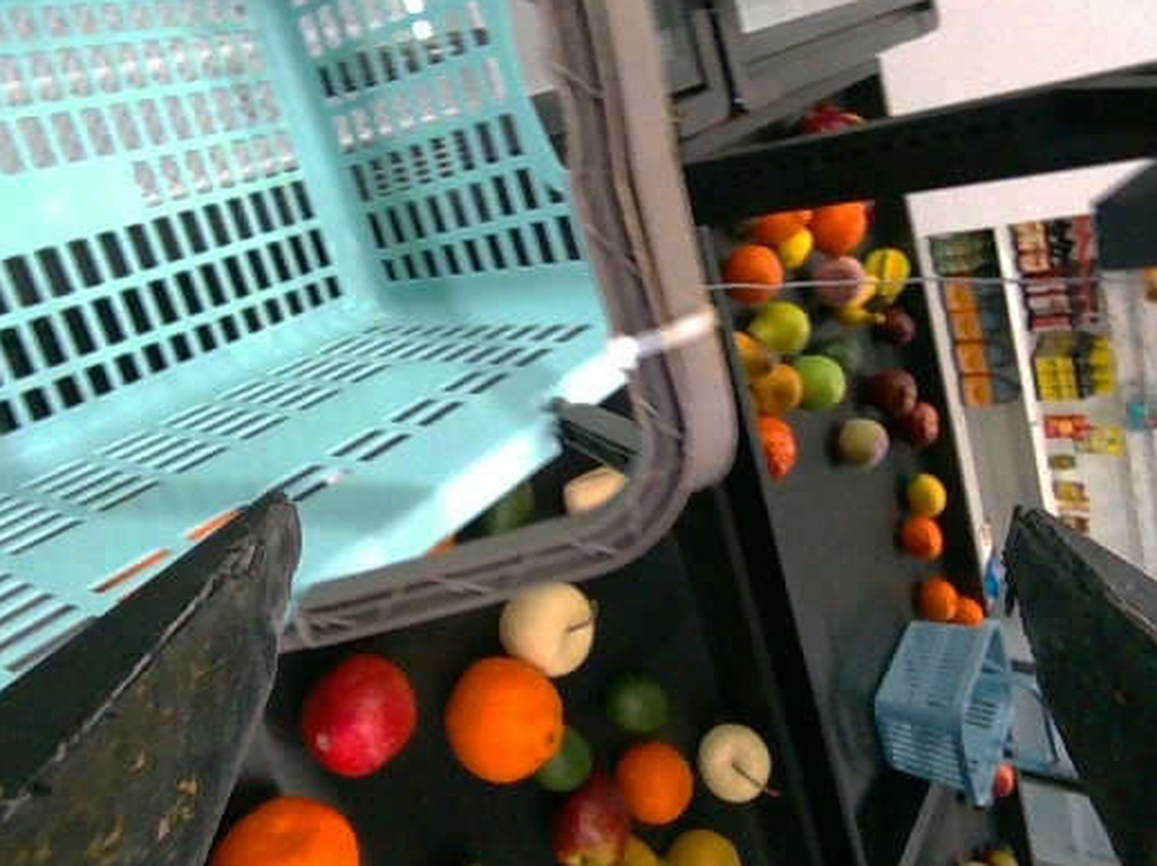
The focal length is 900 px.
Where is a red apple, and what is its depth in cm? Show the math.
Location: (359, 712)
Opposite edges: (327, 674), (392, 757)
Span in pixels = √((392 - 327)² + (757 - 674)²) = 105 px
Real span ≈ 7.5 cm
Distance from the camera = focal length × real span / span in pixels = 900 × 7.5 / 105 = 64.3 cm
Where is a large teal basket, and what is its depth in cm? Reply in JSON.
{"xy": [224, 224], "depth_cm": 45.4}
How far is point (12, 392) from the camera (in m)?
0.376
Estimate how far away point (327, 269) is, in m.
0.498
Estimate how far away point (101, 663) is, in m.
0.071
